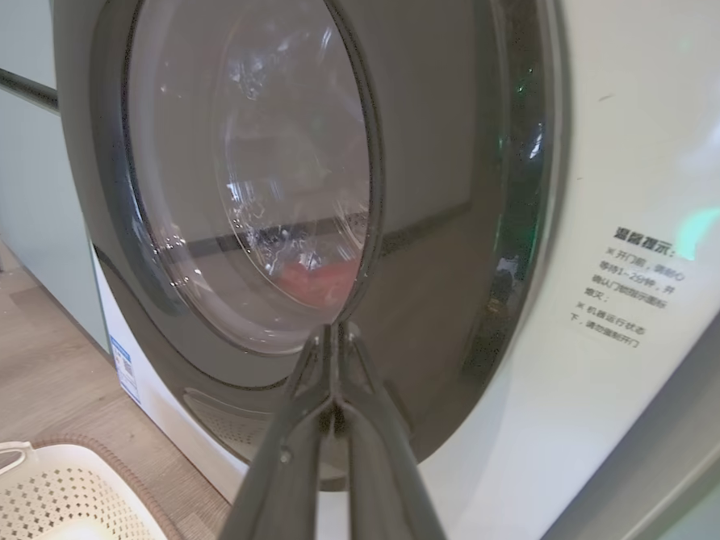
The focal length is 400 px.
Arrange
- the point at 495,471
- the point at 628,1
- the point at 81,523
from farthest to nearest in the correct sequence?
1. the point at 81,523
2. the point at 495,471
3. the point at 628,1

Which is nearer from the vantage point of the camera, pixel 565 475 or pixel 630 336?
pixel 630 336

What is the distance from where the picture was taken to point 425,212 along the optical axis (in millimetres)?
159

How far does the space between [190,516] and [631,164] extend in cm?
63.7

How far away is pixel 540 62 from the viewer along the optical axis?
0.13 meters

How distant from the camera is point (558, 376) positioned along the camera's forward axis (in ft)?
0.62

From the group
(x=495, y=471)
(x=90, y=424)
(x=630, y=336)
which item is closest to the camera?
(x=630, y=336)

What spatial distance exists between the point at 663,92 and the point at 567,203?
48 millimetres

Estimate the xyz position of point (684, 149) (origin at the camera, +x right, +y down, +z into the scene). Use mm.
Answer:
(113, -42, 141)

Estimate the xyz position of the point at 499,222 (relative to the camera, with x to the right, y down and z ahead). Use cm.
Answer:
(5.1, -1.7, 14.8)

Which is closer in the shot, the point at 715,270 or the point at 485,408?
the point at 715,270

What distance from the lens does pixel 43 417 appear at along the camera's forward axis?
604mm

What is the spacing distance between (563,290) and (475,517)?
16.0 centimetres

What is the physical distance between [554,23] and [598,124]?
42mm

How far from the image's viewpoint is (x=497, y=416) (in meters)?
0.21

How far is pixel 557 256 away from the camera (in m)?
0.17

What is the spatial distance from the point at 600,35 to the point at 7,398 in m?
0.90

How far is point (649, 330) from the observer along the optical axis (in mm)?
164

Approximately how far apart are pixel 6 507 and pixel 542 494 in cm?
56.7

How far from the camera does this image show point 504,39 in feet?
0.43

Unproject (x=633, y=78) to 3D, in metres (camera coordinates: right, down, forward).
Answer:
(0.097, -0.068, 0.143)

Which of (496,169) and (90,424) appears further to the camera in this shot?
(90,424)

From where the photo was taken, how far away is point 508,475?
0.729 ft
